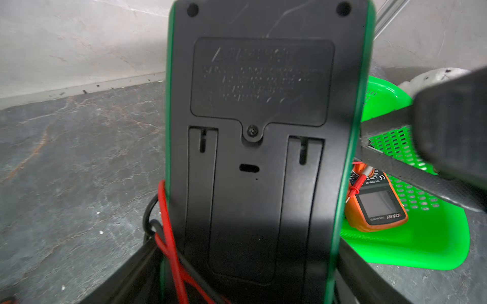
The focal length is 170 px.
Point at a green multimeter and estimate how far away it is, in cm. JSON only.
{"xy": [267, 62], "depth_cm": 7.0}
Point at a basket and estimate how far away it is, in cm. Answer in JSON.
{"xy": [430, 243], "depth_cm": 22.3}
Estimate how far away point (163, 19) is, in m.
0.279
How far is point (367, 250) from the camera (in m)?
0.187
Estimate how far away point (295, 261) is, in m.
0.073
